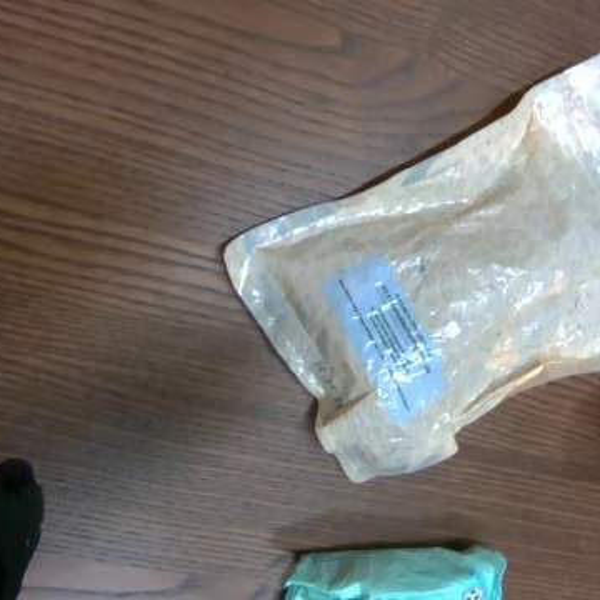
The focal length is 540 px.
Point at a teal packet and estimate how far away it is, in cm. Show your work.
Location: (417, 574)
Edges: (292, 573), (502, 573)
Size in pixels = 502 - 292 = 210 px
Actual size ~ 11.2 cm
Depth = focal length * actual size / size in pixels = 540 * 11.2 / 210 = 28.8 cm
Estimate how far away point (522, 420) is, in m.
0.31
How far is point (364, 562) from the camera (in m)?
0.28
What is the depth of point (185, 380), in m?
0.27
